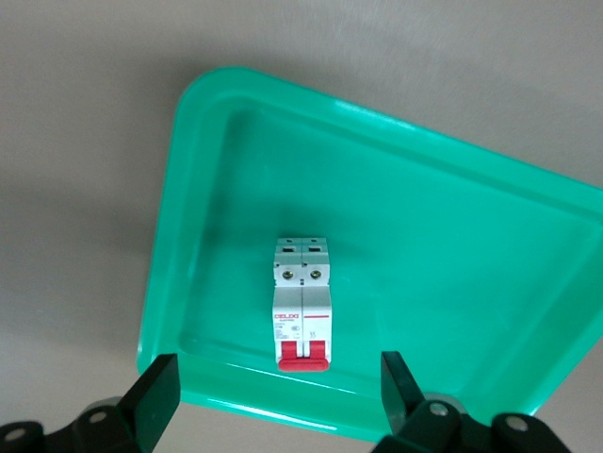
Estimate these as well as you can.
> I'm aiming for the breaker: left or right from here?
right
> What is the forward (approach-axis) distance from the jaw tips to the breaker?
56 millimeters
> Which horizontal and vertical shift centers the end effector on the green tray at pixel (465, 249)?
right: 134 millimeters, up: 31 millimeters
> How far forward, along the gripper's axis, is the green tray from the tips of the jaws?
112 millimeters
